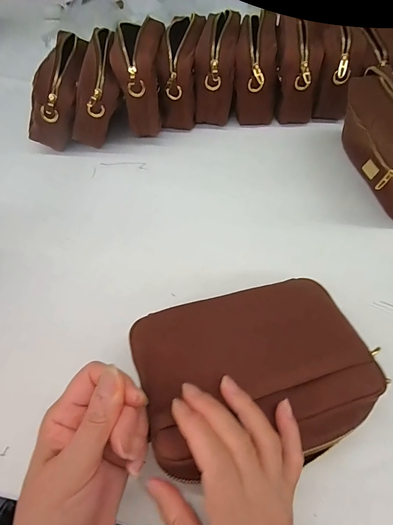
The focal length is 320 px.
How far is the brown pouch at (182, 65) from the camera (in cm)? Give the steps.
Endpoints: (184, 17), (172, 129)
Real size ≈ 18.7 cm
Size in pixels = √((184 - 172)² + (129 - 17)²) = 113 px
Depth = focal length × real size / size in pixels = 320 × 18.7 / 113 = 53.0 cm
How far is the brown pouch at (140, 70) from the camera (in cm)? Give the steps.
Endpoints: (146, 17), (142, 136)
Real size ≈ 19.2 cm
Size in pixels = √((146 - 142)² + (136 - 17)²) = 119 px
Depth = focal length × real size / size in pixels = 320 × 19.2 / 119 = 51.6 cm
